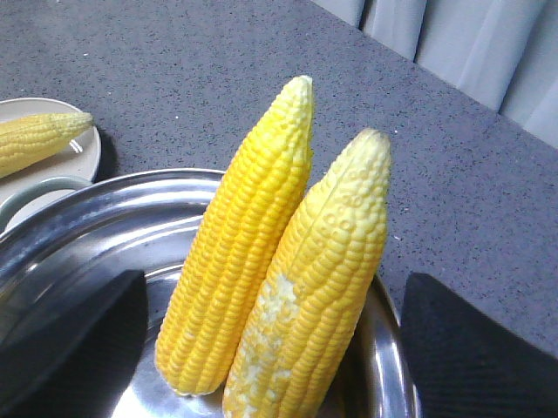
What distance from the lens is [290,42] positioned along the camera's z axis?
57.3cm

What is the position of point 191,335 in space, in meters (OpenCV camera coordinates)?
(-0.047, 0.074, 0.228)

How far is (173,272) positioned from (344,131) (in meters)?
0.264

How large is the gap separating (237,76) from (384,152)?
396mm

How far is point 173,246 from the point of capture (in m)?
0.279

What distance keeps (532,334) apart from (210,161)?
32.3 cm

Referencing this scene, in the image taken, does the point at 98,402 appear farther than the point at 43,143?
No

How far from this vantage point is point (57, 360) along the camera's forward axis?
0.073 meters

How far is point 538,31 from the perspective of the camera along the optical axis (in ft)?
1.314

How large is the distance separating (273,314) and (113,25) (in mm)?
552

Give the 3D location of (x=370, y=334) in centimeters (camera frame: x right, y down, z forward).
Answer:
(4.2, 6.7, 20.7)

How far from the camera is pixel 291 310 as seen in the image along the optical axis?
190 mm

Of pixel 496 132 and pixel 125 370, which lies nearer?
pixel 125 370

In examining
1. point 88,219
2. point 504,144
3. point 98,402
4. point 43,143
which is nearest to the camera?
point 98,402

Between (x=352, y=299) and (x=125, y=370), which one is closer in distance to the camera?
(x=125, y=370)

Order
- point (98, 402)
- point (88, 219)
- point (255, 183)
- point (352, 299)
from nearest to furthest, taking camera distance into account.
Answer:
point (98, 402) < point (352, 299) < point (255, 183) < point (88, 219)

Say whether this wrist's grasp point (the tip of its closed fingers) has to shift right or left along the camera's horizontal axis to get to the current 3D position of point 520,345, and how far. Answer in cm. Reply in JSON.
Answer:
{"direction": "right", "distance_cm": 4.5}

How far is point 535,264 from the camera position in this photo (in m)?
0.373

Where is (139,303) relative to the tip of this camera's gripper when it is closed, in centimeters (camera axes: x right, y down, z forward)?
(-3.5, -0.3, -1.4)

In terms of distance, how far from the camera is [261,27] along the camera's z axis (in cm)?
59.5

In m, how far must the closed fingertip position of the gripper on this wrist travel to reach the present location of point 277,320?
0.080

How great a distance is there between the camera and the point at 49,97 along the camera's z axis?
517mm

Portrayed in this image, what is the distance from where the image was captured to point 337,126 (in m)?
0.477

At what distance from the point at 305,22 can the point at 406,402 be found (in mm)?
529

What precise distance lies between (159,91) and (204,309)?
0.361 m

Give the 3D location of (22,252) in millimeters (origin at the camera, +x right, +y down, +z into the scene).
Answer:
(-142, 32, 237)

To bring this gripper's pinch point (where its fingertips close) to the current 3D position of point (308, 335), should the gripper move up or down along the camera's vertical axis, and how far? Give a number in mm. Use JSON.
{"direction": "down", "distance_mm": 32}
